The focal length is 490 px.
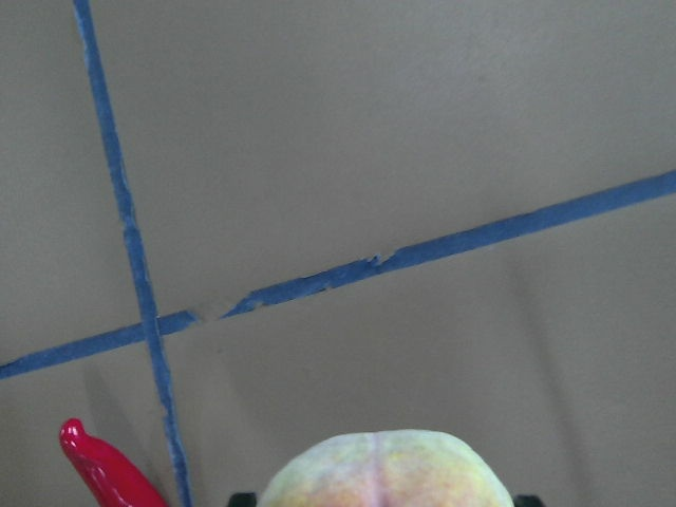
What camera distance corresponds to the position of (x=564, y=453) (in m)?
0.227

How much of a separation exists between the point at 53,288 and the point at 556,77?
0.972 ft

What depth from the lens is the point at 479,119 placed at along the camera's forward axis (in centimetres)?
24.4

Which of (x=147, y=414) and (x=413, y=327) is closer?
(x=413, y=327)

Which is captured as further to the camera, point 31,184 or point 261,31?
point 31,184

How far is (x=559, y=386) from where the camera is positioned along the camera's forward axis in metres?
0.229

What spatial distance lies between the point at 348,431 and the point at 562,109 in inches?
7.52

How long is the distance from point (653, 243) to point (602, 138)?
2.14 inches

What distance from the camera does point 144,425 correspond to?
0.874 feet

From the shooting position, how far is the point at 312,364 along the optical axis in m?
0.252

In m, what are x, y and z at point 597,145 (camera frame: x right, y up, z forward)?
(0.123, 0.051, 0.233)

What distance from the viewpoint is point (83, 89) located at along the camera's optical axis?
290 millimetres

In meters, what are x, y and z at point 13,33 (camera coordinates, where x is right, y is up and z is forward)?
(-0.204, 0.137, 0.303)

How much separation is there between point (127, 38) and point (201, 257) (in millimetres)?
139

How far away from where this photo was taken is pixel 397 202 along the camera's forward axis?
0.249m

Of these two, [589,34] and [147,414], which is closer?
[589,34]

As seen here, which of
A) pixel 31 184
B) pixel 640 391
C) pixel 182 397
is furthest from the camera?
pixel 31 184

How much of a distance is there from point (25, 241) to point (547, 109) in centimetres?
30.0

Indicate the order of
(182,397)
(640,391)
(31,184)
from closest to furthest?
(640,391)
(182,397)
(31,184)

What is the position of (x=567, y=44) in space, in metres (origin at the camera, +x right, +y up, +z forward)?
(0.112, 0.101, 0.239)

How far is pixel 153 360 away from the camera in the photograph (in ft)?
0.880

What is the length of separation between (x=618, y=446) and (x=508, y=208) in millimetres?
120

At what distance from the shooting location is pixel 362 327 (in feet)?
0.814
